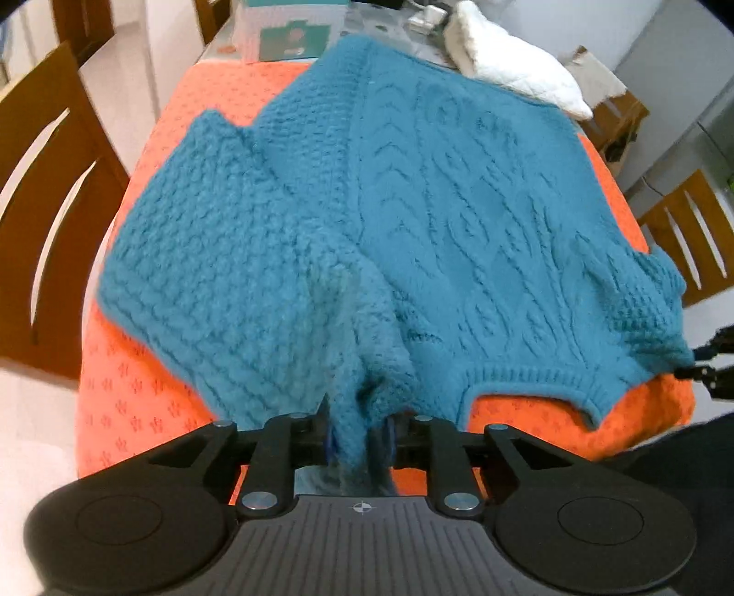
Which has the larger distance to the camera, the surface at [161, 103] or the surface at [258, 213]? The surface at [161, 103].
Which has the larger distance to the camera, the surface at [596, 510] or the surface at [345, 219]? The surface at [345, 219].
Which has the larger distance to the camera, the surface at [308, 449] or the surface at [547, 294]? The surface at [547, 294].
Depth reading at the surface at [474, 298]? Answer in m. 0.295 m.
